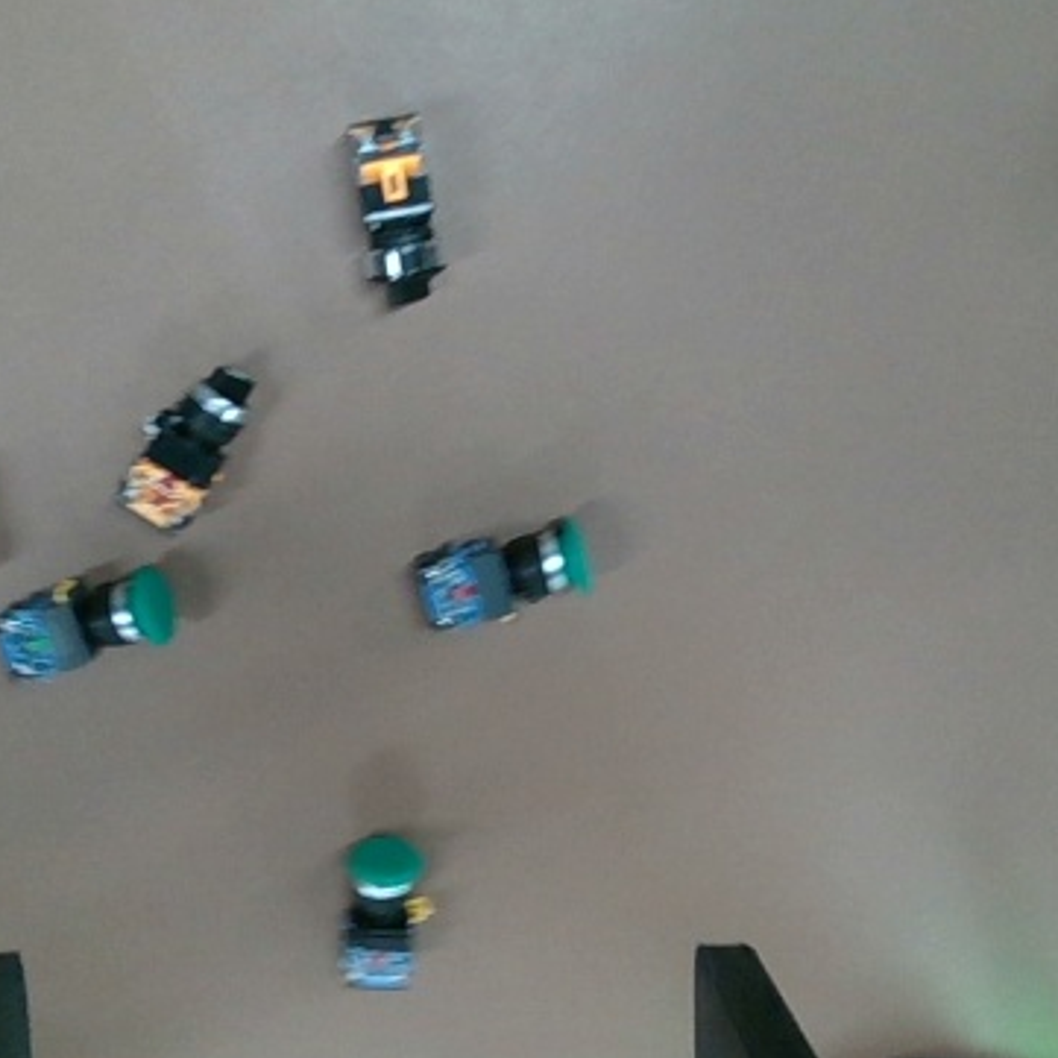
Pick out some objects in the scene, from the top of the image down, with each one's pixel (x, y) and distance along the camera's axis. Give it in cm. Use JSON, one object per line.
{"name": "small toy robot", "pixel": [394, 186], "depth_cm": 46.6}
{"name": "small toy robot", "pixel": [180, 464], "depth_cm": 50.3}
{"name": "small toy robot", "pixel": [470, 581], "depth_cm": 52.7}
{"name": "small toy robot", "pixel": [382, 915], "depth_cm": 58.7}

